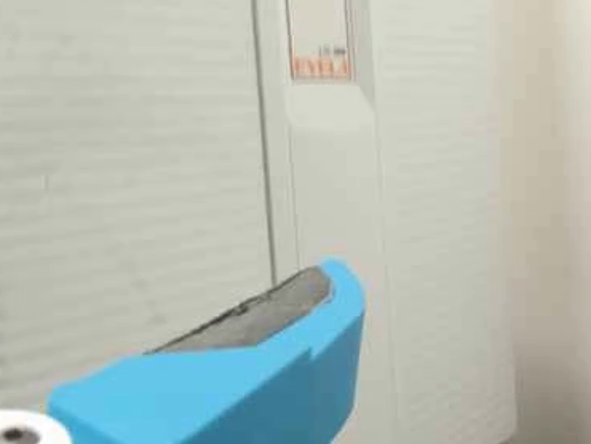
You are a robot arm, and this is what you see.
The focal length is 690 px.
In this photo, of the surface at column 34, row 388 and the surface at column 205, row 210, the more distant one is the surface at column 205, row 210.
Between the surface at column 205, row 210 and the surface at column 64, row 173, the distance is 45 millimeters.
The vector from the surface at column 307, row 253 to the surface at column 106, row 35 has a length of 97 millimeters.
